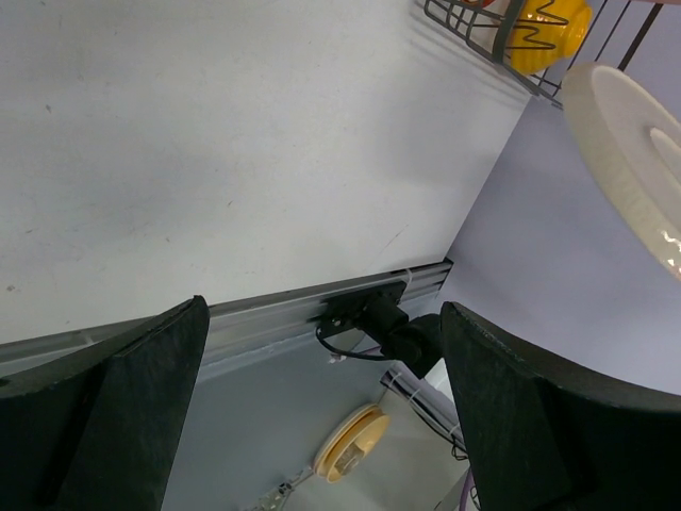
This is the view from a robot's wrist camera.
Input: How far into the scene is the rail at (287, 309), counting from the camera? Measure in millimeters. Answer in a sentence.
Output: The camera sees the rail at (287, 309) at a depth of 510 millimeters.
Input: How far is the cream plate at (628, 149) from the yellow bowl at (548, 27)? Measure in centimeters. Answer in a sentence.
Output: In the real scene, the cream plate at (628, 149) and the yellow bowl at (548, 27) are separated by 29.7 centimeters, point to point.
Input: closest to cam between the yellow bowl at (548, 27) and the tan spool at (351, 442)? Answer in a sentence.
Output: Between the yellow bowl at (548, 27) and the tan spool at (351, 442), the lens is nearest to the yellow bowl.
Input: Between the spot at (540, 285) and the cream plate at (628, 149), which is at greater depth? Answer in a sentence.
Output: Of the two, the spot at (540, 285) and the cream plate at (628, 149), the farther is the spot at (540, 285).
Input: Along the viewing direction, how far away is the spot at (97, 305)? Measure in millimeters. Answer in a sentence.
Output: The distance from the camera to the spot at (97, 305) is 315 millimeters.
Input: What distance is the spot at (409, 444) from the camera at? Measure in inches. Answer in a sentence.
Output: The spot at (409, 444) lies at roughly 41.4 inches from the camera.
